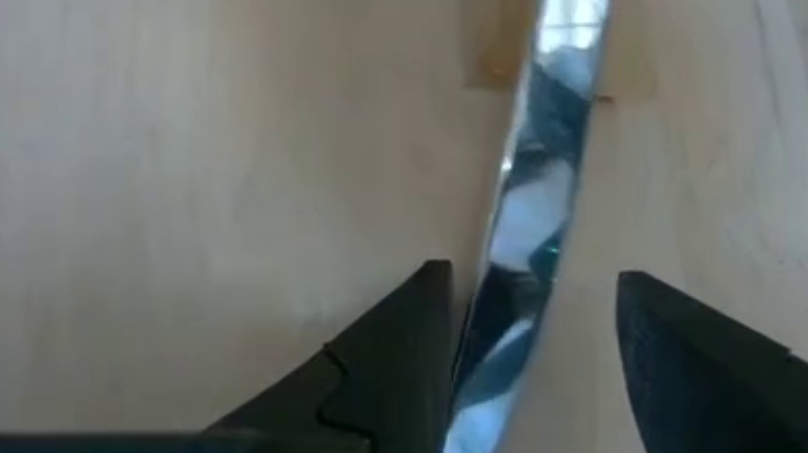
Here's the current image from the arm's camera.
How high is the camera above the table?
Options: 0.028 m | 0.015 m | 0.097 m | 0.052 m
0.097 m
